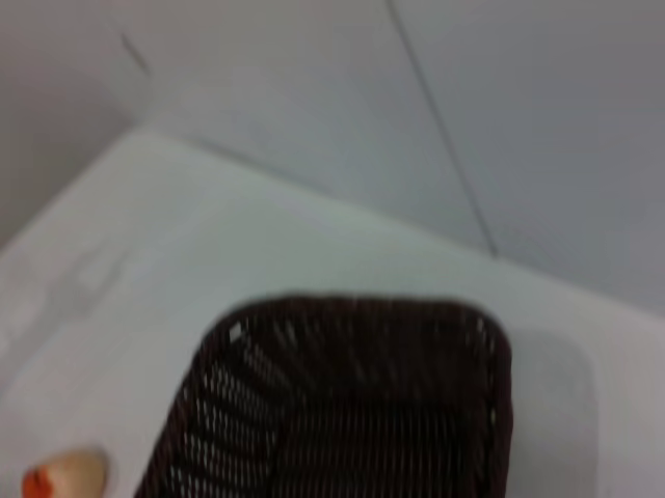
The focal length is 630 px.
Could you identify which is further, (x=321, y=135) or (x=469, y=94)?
(x=321, y=135)

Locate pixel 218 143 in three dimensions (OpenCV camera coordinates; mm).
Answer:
(-128, -113, 667)

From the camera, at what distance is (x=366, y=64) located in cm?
37.0

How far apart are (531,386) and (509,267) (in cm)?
9.5

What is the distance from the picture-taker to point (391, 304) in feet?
1.21

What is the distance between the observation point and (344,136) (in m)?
0.47

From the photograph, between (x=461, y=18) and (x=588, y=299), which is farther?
(x=588, y=299)

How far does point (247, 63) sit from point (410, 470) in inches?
12.18

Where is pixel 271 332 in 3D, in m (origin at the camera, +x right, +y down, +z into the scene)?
(-0.044, 0.054, 0.409)

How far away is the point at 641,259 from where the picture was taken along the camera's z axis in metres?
0.36

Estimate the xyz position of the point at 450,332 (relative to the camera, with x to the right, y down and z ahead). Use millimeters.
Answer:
(63, 47, 361)

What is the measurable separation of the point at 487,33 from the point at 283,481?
0.31m

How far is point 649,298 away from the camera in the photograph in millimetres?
389

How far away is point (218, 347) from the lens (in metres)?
0.40

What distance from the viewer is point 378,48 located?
34.8 centimetres

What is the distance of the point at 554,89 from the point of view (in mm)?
291

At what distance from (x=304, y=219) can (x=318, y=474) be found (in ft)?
0.79

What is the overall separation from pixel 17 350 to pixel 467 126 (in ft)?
1.67

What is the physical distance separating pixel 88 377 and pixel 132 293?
0.09 metres

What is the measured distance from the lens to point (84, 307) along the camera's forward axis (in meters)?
0.63
